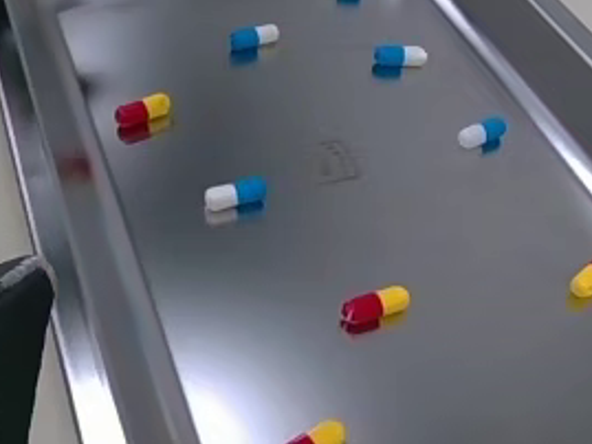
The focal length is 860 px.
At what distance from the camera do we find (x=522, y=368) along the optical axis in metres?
0.242

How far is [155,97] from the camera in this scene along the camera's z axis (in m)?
0.299

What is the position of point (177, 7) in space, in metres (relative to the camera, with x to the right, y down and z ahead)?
(-0.049, -0.087, 0.348)

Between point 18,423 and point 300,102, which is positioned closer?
point 18,423

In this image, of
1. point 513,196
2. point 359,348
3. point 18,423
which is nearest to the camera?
point 18,423

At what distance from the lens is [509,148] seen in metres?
0.306

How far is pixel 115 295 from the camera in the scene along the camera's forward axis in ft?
0.803

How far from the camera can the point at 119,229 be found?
0.265m

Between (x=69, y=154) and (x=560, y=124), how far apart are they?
17.4 cm

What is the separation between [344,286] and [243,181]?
0.159 feet

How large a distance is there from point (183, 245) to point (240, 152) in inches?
1.79

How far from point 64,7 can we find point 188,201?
0.118 m

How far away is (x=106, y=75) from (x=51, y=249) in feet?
0.351

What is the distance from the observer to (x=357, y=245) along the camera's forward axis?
0.269 meters

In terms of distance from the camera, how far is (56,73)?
1.018 feet

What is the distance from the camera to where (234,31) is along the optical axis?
13.37 inches

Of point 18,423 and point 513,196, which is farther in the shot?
point 513,196

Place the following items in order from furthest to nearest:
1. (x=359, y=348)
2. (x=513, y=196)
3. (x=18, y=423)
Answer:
(x=513, y=196), (x=359, y=348), (x=18, y=423)

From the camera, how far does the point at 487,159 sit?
30.1 centimetres

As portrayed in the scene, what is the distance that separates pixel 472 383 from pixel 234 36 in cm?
16.4

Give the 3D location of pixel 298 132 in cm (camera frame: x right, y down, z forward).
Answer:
(0.0, -3.1, 30.2)

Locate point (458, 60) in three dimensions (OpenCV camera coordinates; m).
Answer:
(0.064, -0.064, 0.339)
